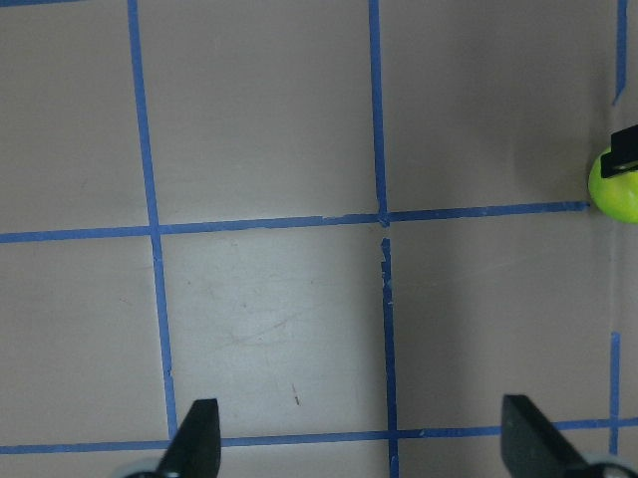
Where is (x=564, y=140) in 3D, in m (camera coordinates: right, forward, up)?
(0.243, 0.464, 0.098)

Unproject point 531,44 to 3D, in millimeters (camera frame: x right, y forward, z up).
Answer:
(205, 453, 191)

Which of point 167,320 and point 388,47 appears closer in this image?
point 388,47

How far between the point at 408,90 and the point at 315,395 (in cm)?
33.4

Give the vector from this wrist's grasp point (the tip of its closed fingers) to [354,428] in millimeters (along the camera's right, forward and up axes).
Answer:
(22, 343, -150)

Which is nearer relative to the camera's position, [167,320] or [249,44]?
[249,44]

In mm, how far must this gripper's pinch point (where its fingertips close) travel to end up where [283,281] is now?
328

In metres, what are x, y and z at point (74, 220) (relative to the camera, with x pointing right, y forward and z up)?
(-0.259, 0.479, 0.018)

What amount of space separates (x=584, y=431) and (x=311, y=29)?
51.4 centimetres

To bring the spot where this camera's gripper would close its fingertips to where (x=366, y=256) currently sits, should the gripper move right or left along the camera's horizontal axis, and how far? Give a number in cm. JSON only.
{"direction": "right", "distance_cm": 3.3}

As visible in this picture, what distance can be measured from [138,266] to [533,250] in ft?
1.354

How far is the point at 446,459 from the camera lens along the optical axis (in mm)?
506

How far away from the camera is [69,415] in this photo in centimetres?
50.5

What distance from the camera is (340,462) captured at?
1.666 ft

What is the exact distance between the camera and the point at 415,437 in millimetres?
503

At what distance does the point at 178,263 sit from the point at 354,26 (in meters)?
0.298

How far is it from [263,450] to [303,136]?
342 millimetres

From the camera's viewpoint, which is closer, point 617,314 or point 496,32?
point 496,32

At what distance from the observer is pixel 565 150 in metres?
0.465

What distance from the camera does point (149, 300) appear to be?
488 mm

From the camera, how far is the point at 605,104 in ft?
1.505

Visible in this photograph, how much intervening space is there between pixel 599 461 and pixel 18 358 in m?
0.645

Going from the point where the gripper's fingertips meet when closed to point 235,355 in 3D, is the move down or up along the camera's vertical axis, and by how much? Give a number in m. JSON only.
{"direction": "down", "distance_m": 0.067}

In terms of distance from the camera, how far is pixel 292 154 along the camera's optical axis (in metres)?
0.468

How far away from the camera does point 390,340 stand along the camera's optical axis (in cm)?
49.1
